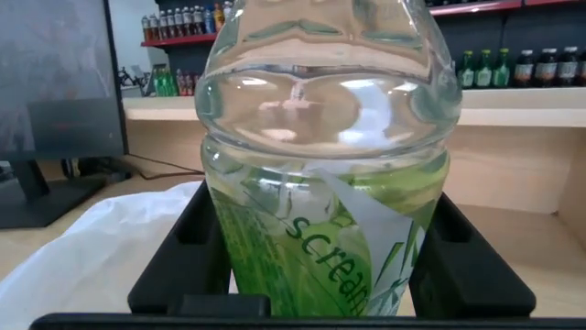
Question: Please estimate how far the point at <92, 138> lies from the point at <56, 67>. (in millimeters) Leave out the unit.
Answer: 137

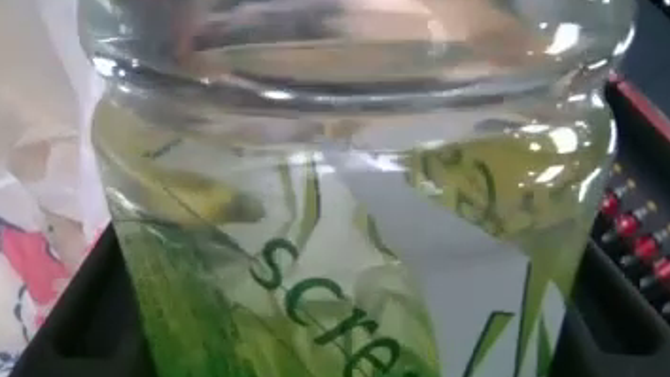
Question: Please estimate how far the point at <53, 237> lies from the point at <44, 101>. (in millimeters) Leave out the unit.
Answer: 86

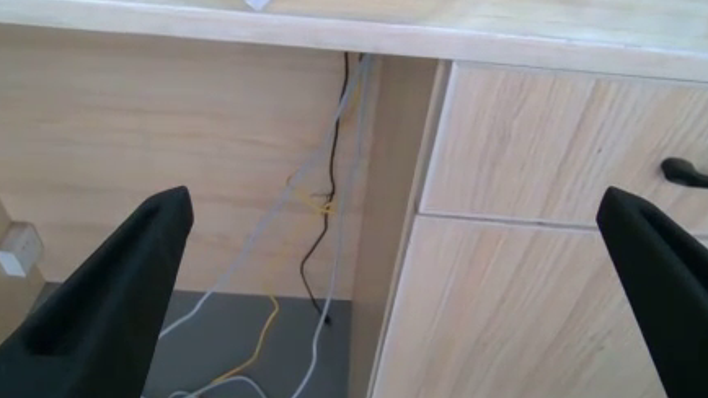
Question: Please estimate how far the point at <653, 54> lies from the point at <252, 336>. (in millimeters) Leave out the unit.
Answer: 1072

